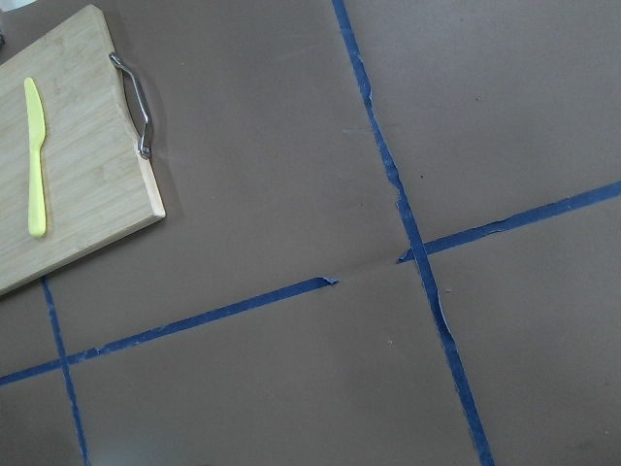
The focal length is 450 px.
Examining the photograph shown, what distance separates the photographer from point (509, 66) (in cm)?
34.9

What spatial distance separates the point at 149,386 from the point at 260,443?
127mm

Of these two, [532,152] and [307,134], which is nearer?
[532,152]

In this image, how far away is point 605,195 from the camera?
32.7cm

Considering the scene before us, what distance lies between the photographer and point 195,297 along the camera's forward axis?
434 millimetres

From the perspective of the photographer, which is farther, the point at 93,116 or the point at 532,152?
the point at 93,116

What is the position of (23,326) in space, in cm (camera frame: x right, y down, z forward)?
(-32.4, 10.7, 50.4)

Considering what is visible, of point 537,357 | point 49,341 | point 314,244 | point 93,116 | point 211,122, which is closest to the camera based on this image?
point 537,357

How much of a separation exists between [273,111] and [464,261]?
8.43 inches

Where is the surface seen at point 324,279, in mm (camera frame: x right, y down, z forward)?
(11, 42, 392)

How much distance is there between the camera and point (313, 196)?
15.68 inches

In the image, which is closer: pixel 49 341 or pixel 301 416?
pixel 301 416

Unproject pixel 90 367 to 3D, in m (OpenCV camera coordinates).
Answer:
(-0.233, 0.143, 0.472)

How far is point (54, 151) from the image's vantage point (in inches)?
18.73

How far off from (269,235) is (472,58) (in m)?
0.23

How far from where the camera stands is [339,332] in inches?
15.27

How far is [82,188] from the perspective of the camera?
462 millimetres

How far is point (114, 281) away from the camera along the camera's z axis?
0.47 metres

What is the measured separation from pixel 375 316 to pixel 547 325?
5.12 inches

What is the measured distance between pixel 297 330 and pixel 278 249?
0.245 feet

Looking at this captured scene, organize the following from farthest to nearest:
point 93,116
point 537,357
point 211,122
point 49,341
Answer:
point 49,341, point 93,116, point 211,122, point 537,357

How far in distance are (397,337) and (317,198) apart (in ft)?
0.45

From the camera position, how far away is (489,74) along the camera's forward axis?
35.4 cm
